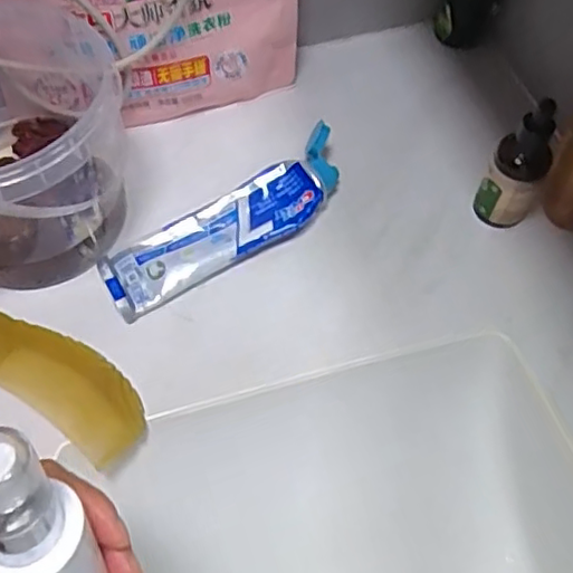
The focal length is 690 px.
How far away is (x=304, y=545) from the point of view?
0.506 meters

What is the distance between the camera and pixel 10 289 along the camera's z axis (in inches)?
19.16

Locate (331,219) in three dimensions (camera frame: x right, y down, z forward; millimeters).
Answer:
(34, -52, 529)

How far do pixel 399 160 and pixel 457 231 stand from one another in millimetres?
83

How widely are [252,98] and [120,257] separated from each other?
0.626 feet

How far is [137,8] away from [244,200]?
15.9 cm

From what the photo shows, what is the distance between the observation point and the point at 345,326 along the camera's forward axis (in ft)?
1.593

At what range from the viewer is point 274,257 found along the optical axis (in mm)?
507

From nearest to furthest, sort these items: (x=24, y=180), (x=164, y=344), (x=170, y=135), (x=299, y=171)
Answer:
1. (x=24, y=180)
2. (x=164, y=344)
3. (x=299, y=171)
4. (x=170, y=135)

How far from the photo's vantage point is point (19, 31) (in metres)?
0.473

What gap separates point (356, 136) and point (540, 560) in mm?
338

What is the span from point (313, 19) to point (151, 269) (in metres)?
0.282

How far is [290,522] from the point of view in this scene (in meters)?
0.505

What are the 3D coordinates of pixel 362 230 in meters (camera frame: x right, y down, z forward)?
(0.057, -0.043, 0.528)

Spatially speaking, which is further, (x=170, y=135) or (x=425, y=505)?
(x=170, y=135)

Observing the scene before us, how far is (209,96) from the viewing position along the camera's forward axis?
563 millimetres

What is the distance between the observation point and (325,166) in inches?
20.85

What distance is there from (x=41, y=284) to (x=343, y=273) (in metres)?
0.219

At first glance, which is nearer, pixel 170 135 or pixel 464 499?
pixel 464 499

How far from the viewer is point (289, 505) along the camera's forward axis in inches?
19.83

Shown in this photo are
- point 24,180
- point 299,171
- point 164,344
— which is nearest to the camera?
point 24,180

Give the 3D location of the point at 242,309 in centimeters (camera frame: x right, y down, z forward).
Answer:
(-3.1, 1.6, 48.7)
